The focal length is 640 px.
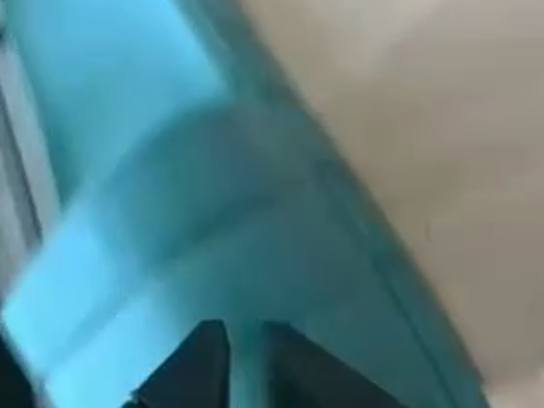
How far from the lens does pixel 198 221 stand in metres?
0.13

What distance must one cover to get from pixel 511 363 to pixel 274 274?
0.183ft

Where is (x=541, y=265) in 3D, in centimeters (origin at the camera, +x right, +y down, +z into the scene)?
(5.3, 1.2, 13.6)

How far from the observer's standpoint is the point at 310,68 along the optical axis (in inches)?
6.85

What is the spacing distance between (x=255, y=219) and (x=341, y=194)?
22 millimetres

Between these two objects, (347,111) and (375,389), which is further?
(347,111)

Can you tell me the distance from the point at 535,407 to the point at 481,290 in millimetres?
29

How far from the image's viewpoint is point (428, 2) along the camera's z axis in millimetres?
151

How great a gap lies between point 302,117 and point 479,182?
44 millimetres

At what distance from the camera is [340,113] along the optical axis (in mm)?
167

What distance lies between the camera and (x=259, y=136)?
0.464 feet

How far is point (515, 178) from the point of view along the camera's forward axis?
0.14 meters

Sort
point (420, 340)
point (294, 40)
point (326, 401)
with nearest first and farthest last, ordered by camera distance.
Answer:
point (326, 401)
point (420, 340)
point (294, 40)

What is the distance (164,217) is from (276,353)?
5.0cm

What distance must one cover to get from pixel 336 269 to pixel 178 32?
0.08 meters

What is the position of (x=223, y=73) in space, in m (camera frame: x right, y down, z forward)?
(-0.012, -0.032, 0.159)

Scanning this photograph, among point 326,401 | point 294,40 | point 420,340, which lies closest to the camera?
point 326,401

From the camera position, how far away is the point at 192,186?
0.435ft

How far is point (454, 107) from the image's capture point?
147mm

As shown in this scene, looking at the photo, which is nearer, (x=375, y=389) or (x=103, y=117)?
(x=375, y=389)

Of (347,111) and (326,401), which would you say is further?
(347,111)

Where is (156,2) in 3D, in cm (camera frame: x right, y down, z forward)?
(-3.2, -5.5, 17.5)

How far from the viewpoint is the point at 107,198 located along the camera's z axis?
135mm
